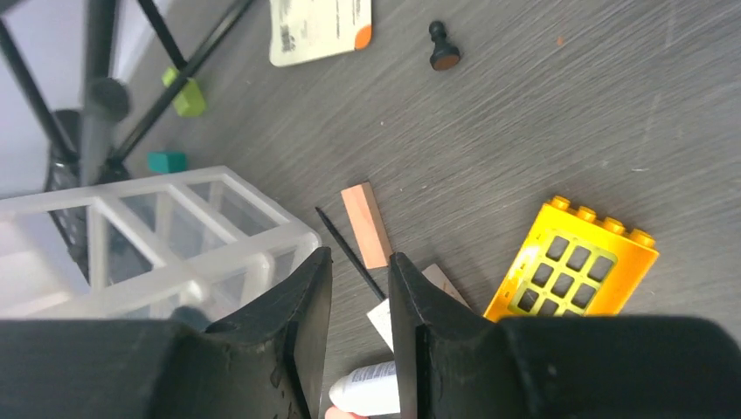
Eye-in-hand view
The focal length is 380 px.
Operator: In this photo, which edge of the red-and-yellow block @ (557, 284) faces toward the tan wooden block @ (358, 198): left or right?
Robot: left
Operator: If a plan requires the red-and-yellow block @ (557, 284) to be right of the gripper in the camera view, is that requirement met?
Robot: yes
